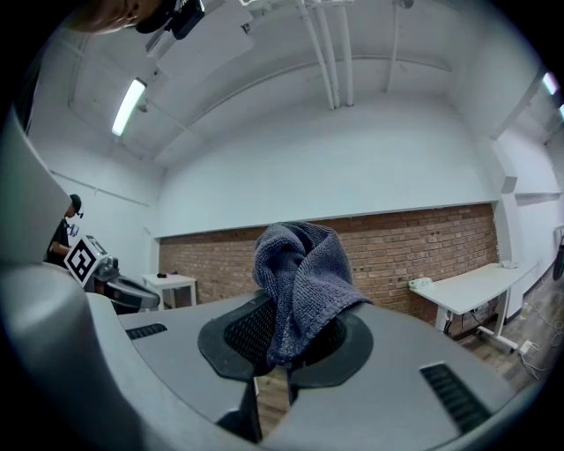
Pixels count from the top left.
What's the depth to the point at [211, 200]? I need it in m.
Approx. 1.55 m.
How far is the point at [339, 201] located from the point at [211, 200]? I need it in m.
Approx. 1.49 m.
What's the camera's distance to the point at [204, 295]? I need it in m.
Approx. 1.55 m.
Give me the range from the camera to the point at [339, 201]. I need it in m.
Approx. 1.05 m.
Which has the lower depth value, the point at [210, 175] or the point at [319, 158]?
The point at [319, 158].
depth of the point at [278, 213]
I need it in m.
Approx. 1.22 m.
